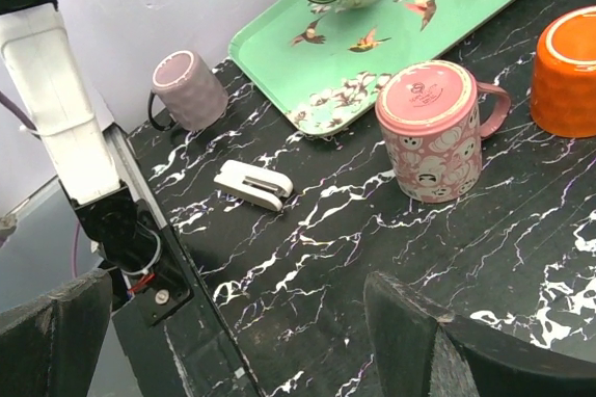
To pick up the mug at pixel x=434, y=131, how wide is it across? 109 millimeters
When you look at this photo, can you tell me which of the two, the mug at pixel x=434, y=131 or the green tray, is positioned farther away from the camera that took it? the green tray
